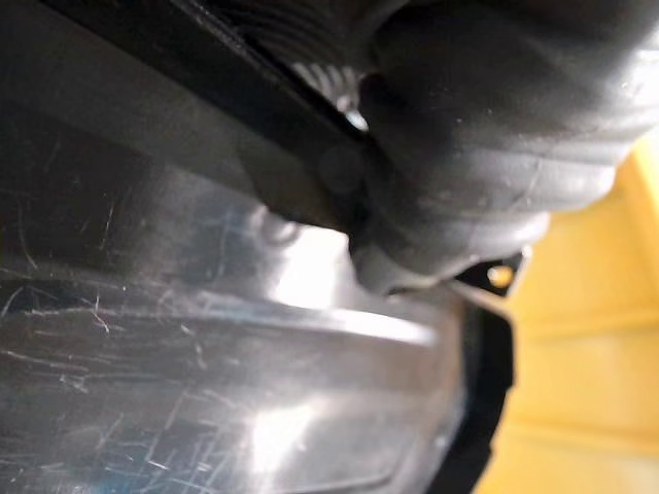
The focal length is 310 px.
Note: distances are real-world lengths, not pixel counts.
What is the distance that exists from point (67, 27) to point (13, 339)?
0.08 m

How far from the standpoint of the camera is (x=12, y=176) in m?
0.07

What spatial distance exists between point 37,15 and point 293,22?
0.06m

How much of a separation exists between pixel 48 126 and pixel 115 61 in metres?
0.02

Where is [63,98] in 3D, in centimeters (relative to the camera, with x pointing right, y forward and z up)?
(-6.7, 7.4, 3.8)

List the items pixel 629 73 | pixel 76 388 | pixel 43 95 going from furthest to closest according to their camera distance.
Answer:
pixel 76 388 > pixel 43 95 > pixel 629 73

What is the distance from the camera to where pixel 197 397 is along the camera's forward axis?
11.2cm

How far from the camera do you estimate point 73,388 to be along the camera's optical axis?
92 millimetres

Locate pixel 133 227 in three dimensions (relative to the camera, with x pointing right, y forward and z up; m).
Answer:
(-0.062, 0.093, 0.009)

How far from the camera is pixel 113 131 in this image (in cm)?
8.0

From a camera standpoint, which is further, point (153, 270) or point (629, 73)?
point (153, 270)

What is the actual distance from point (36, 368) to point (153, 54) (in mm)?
91

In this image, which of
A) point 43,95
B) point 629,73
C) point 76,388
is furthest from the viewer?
point 76,388

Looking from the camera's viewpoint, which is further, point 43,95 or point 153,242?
point 153,242

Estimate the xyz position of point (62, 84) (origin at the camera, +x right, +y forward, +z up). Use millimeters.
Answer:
(-66, 73, 41)

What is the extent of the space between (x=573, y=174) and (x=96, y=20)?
0.349 feet

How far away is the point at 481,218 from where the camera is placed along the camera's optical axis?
0.06 metres

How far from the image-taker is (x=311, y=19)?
0.217ft

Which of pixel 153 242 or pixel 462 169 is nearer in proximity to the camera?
pixel 462 169

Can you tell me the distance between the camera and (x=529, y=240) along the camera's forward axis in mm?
64

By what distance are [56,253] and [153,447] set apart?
71 mm

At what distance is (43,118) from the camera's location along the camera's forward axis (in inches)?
2.93

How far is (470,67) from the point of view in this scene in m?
0.04
